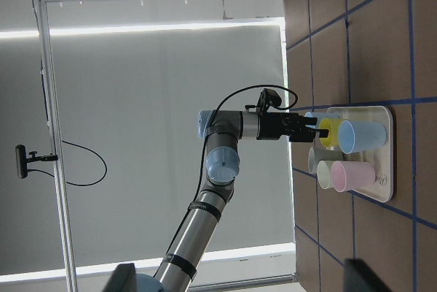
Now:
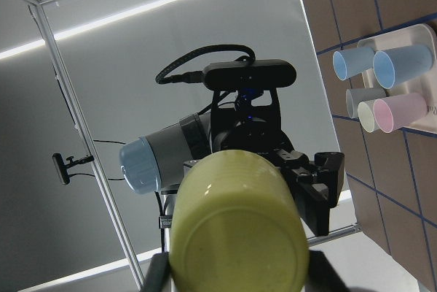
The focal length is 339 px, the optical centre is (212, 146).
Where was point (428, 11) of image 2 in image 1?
[390, 97]
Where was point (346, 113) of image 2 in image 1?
[306, 168]
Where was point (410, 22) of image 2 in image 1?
[373, 102]
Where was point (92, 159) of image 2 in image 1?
[55, 159]
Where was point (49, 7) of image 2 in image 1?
[53, 5]
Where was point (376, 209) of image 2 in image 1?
[316, 262]
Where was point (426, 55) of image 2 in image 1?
[382, 133]
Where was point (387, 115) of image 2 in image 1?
[342, 177]
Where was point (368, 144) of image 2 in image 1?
[320, 200]
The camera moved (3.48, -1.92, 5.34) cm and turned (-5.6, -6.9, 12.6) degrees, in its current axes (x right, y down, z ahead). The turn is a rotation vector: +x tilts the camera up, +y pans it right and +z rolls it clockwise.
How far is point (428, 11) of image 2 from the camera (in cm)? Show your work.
In image 1: (390, 97)
Lens distortion: small
Corrected for the turn = (390, 97) rotated by (5.6, 6.9, -12.6) degrees = (430, 11)
Parallax in x = 430 - 428 = 2 px, too small to triangulate
Depth ≈ 61.6 cm
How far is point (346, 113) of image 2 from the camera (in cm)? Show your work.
In image 1: (306, 168)
Lens distortion: small
Corrected for the turn = (306, 168) rotated by (5.6, 6.9, -12.6) degrees = (351, 109)
Parallax in x = 351 - 346 = 5 px, too small to triangulate
Depth ≈ 114.1 cm
